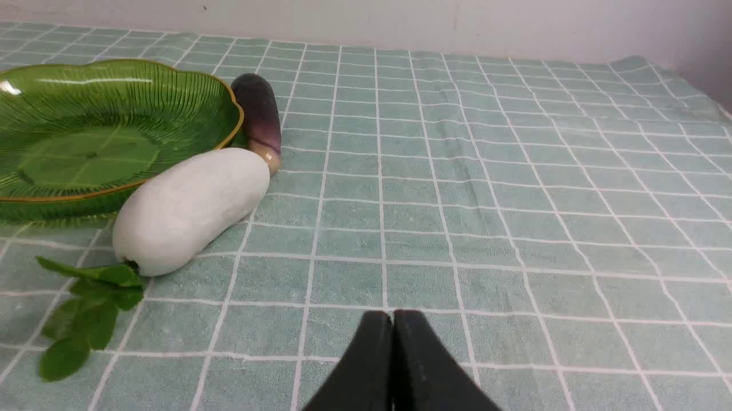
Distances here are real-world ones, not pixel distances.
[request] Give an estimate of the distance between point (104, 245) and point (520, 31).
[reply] approx 0.616 m
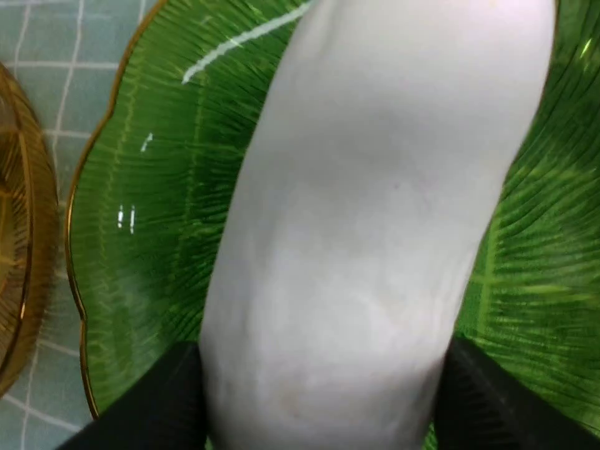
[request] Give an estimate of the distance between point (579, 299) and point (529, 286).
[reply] approx 0.016 m
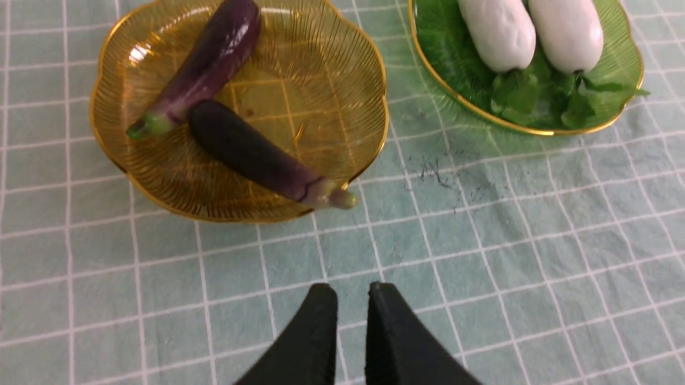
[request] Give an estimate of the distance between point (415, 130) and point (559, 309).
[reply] approx 0.206 m
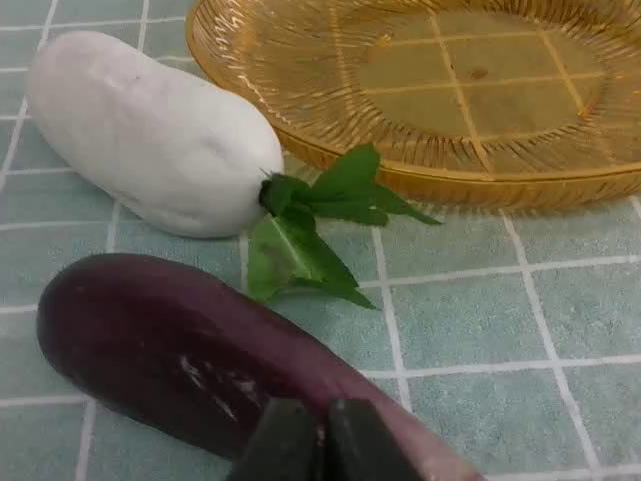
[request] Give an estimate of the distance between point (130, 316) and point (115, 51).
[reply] approx 0.118 m
